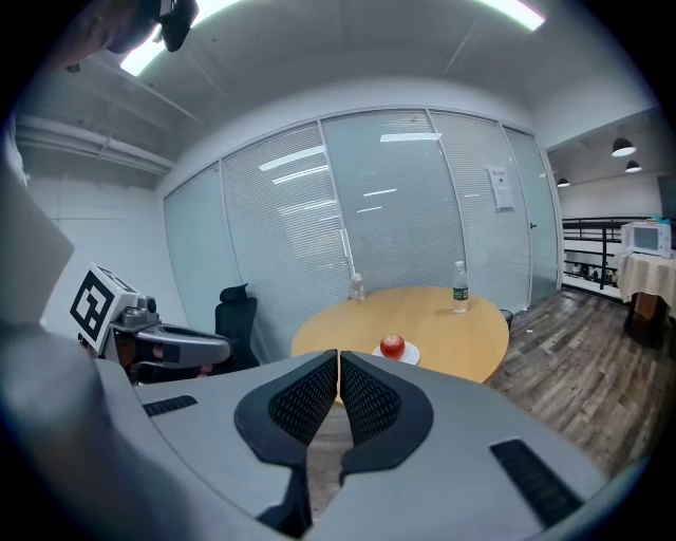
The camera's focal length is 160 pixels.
point x=446, y=154 camera depth - 113.1 centimetres
Euclidean point x=326, y=187–point x=267, y=130 - 91.3 centimetres
point x=326, y=187 distance from viewpoint - 123.3 centimetres
